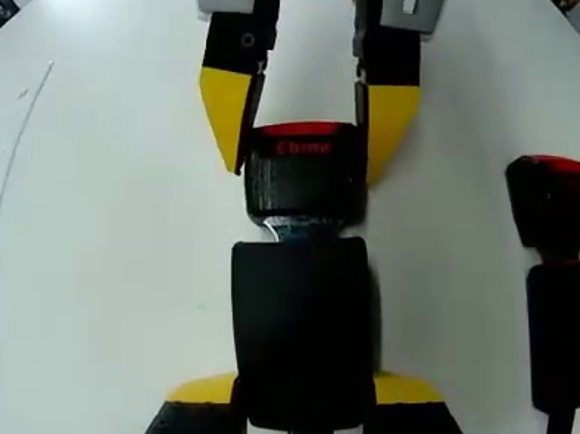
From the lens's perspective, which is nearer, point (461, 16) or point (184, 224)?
point (184, 224)

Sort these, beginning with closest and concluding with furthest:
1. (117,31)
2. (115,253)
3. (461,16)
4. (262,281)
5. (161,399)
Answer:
(262,281), (161,399), (115,253), (461,16), (117,31)

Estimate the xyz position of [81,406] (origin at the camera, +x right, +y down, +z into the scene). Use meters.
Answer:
(-0.124, 0.110, 0.128)

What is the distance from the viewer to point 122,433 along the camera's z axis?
4.80 inches

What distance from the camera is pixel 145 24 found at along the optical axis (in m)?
0.222

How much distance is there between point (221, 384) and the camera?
0.091 m

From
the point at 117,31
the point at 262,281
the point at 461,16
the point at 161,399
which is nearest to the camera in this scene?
the point at 262,281

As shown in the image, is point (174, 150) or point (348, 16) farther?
point (348, 16)

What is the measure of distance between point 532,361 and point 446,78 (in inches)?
6.63

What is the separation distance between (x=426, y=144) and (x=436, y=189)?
0.026 metres

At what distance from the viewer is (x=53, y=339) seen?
14.2 cm

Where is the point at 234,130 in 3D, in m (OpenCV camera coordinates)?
(-0.023, -0.035, 0.123)

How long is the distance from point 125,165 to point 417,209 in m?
0.167

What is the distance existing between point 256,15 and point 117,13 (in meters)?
0.265

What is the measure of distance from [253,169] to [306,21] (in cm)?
13.8

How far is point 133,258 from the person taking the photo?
0.152m

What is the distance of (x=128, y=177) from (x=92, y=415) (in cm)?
14.5

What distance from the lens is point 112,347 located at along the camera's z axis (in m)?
0.138

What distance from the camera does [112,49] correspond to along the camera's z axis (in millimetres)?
217

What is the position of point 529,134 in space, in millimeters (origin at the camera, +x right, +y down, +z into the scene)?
(147, -52, 147)

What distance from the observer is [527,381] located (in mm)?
106

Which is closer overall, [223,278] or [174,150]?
[223,278]

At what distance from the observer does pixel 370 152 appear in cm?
12.5
